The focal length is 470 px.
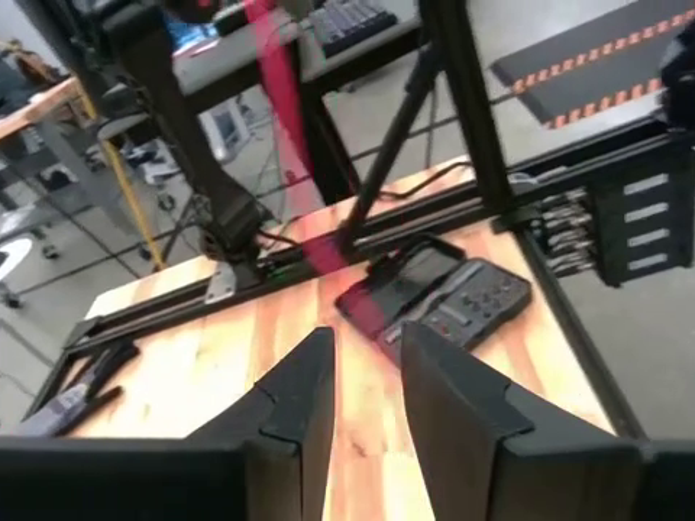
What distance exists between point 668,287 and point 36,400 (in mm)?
1466

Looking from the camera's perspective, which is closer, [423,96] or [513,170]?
[423,96]

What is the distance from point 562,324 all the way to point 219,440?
471 millimetres

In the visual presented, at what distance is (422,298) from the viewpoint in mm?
543

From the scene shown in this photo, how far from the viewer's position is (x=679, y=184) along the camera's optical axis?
0.586m

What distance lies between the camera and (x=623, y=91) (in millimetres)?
2025

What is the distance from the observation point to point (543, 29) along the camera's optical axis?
2882 millimetres

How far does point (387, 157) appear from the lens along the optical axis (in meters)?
0.576

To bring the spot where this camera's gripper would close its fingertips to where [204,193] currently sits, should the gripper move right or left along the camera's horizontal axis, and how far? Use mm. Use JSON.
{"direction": "left", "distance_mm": 186}

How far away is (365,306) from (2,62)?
13.073 ft

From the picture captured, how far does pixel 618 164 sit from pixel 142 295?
0.780 metres

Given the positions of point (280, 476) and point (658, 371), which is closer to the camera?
point (280, 476)

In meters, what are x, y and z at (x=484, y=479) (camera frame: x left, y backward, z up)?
(-0.019, -0.065, -0.030)

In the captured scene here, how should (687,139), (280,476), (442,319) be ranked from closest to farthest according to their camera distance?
(280,476) < (442,319) < (687,139)

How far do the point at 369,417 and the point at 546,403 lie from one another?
0.428m

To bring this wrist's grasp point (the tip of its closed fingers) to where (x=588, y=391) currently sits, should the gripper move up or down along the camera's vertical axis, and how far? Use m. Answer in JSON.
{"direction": "down", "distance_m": 0.093}

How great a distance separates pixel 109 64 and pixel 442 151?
1.999m

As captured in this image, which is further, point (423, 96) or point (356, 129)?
point (356, 129)

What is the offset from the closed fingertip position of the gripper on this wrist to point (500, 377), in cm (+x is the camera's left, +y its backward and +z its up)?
(-1.9, 3.3, 0.1)

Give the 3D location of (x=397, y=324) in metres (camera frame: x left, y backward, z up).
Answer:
(-0.055, -0.526, -0.072)

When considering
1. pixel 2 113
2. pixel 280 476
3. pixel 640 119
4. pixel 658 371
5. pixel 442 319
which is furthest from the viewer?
pixel 2 113

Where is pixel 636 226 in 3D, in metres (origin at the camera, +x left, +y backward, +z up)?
(-0.378, -0.625, 0.044)

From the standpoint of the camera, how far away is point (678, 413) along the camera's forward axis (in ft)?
3.410

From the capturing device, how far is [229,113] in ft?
8.362

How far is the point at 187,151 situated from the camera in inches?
21.58

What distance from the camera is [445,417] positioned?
78 mm

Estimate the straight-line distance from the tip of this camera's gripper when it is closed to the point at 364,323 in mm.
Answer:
457
